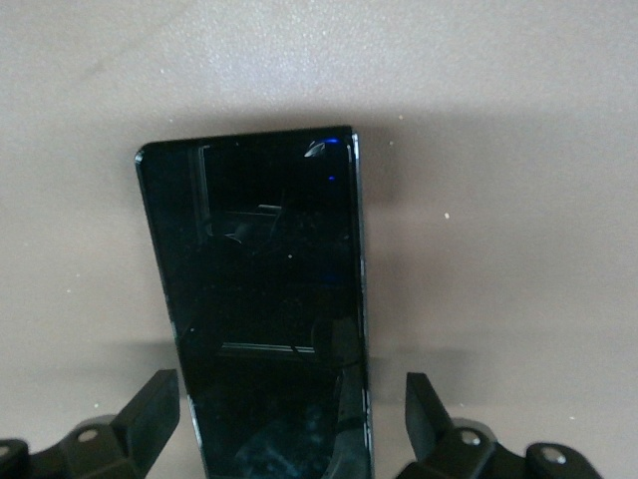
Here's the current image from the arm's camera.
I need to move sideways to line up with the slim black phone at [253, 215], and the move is 1.2 cm left.
